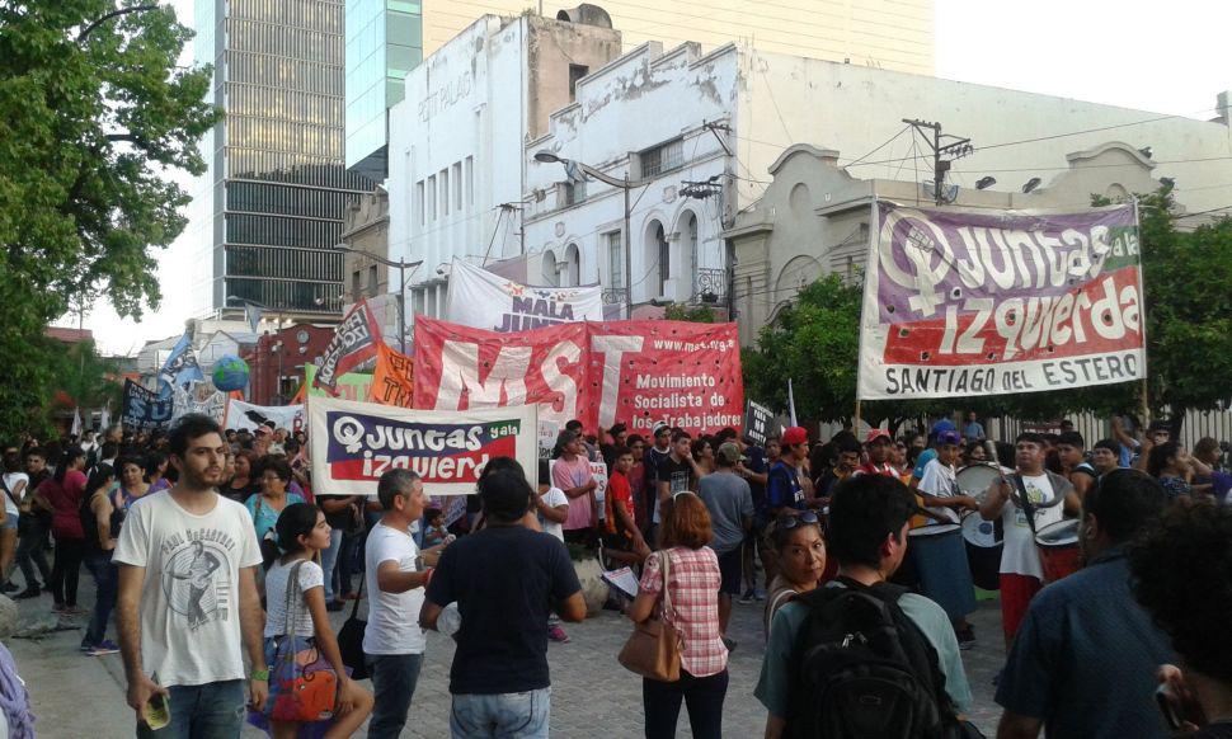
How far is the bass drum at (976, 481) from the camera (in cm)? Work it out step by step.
Edges: (955, 475), (1003, 474)
Actual size: about 37.0 cm
Size in the image = sqrt((1003 - 955)^2 + (475 - 474)^2) = 48 px
Focal length: about 1220 px
Distance from the camera = focal length * actual size / size in the image = 1220 * 37.0 / 48 = 940.4 cm
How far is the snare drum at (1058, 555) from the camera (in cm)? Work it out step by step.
Edges: (1057, 521), (1057, 580)
Actual size: about 35.4 cm
Size in the image = 580 - 521 = 59 px
Distance from the camera = focal length * actual size / size in the image = 1220 * 35.4 / 59 = 732.0 cm
